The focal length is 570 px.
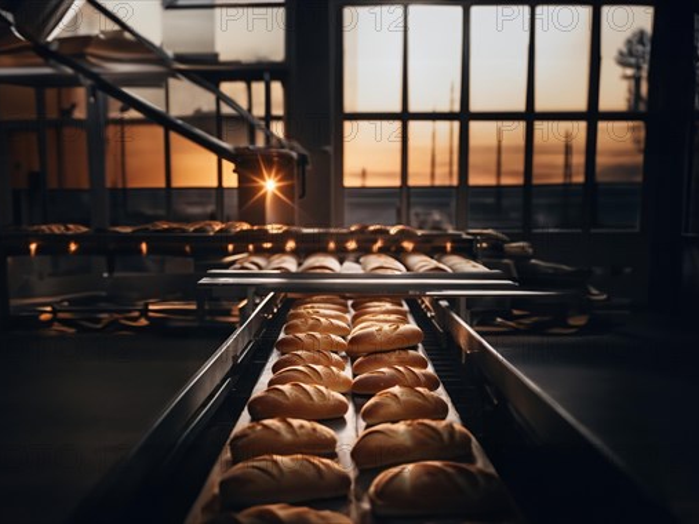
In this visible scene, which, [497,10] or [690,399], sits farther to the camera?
[497,10]

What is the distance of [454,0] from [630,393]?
5442mm

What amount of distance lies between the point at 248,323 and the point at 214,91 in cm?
319

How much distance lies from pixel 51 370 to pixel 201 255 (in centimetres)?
149

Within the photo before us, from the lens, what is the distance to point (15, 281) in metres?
7.93

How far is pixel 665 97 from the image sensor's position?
7366 mm

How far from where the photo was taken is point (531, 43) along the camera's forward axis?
739cm

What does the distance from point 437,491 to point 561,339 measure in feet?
16.9

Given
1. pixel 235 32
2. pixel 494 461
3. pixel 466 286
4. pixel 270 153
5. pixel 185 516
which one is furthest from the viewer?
pixel 235 32

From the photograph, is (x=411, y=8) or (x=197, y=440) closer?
(x=197, y=440)

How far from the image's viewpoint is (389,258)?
3.05 metres

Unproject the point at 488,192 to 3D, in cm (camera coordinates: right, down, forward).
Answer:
(1279, -639, 5255)

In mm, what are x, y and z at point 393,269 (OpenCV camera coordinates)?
(203, 35, 2635)

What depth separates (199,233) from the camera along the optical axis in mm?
3886

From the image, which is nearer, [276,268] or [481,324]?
[276,268]

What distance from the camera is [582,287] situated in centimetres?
611

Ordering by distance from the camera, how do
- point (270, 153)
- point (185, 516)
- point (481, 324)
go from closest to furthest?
point (185, 516), point (270, 153), point (481, 324)

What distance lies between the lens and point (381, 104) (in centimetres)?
750

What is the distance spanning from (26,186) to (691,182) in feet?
30.0

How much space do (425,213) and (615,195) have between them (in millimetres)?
23886

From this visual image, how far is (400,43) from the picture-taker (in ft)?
24.6

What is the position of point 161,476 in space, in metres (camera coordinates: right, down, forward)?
(-0.38, 0.44, 1.18)

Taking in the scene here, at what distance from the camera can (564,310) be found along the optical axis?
6209mm
